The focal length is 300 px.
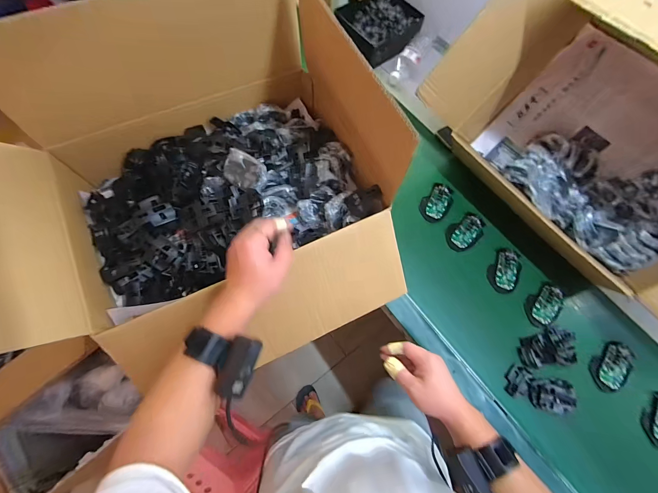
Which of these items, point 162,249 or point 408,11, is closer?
point 162,249

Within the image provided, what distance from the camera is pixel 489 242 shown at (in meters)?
0.754

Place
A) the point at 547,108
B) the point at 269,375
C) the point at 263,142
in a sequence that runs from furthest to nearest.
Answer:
the point at 269,375 > the point at 547,108 > the point at 263,142

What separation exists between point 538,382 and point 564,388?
52 mm

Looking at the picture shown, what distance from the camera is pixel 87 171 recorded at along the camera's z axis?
0.559m

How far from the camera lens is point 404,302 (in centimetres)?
68.1

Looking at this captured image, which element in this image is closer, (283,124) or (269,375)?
(283,124)

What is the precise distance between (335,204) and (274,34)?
32.6 cm

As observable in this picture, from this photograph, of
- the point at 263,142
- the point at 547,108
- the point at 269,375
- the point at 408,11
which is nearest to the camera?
the point at 263,142

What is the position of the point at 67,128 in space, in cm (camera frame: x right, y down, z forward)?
(-44.4, -20.0, 51.0)

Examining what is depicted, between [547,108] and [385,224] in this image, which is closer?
[385,224]

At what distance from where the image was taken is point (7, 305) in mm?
379

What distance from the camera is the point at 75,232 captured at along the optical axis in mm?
489

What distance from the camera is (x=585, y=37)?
27.40 inches

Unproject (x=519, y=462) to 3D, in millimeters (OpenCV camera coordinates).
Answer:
(245, 279, 382)

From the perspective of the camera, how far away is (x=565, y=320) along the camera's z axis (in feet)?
2.243

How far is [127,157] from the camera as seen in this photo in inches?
23.72

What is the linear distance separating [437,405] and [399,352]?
9.2cm

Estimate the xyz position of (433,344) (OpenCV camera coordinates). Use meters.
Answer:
(0.230, 0.218, 0.659)

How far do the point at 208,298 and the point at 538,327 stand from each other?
704mm

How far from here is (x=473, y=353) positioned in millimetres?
662

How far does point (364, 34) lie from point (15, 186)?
99.1 cm

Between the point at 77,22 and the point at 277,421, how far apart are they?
136.2 centimetres
